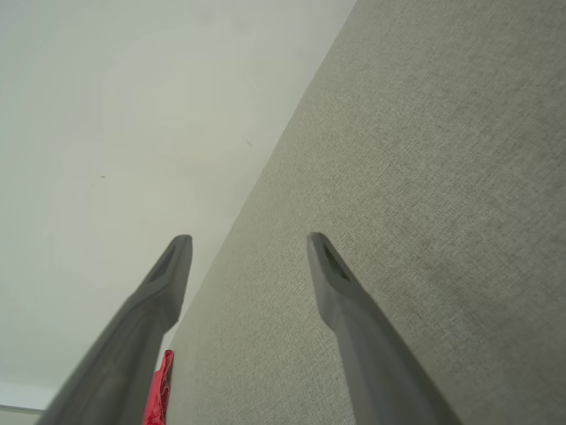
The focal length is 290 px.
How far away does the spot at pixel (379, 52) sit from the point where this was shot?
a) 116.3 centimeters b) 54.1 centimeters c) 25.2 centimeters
c) 25.2 centimeters
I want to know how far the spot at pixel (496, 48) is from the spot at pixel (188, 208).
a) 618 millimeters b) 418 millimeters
a) 618 millimeters
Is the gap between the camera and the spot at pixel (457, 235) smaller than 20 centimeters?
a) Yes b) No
a) Yes
